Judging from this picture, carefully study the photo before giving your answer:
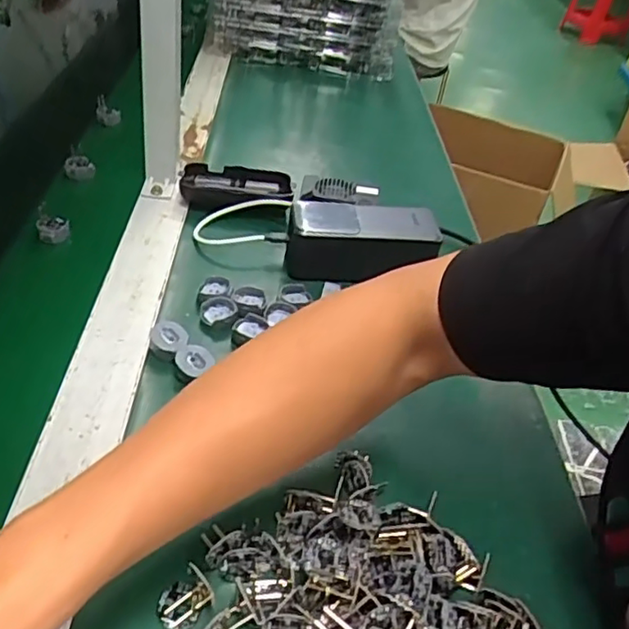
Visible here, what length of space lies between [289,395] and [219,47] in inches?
30.96

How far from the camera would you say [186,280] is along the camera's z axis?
1.722 ft

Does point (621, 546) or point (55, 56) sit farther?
point (55, 56)

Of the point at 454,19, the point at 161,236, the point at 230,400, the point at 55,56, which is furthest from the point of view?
the point at 55,56

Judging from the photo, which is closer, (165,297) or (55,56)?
(165,297)

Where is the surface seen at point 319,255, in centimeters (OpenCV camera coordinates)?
(0.5, -5.0, 53.6)

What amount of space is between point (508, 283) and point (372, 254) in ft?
0.792

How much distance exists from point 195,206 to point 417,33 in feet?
4.868

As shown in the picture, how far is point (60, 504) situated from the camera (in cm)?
27.1

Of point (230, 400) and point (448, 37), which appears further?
point (448, 37)

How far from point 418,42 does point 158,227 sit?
1.551 metres

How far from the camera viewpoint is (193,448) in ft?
0.929

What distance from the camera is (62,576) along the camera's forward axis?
253 mm

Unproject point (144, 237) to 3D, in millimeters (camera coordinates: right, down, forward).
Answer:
(-154, -70, 570)

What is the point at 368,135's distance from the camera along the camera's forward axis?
3.236ft

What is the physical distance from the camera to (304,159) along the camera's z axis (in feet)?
2.529

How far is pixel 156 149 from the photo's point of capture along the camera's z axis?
0.615 m

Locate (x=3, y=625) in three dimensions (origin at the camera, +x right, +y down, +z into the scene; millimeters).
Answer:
(-119, 119, 241)

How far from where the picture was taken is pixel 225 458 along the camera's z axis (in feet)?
0.949

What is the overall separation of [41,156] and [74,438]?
0.823m

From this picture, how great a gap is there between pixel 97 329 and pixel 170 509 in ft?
0.752

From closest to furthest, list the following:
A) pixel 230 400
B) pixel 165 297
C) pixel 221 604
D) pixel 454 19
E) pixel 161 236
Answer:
pixel 230 400 → pixel 221 604 → pixel 165 297 → pixel 161 236 → pixel 454 19

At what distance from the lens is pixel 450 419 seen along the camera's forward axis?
1.491ft
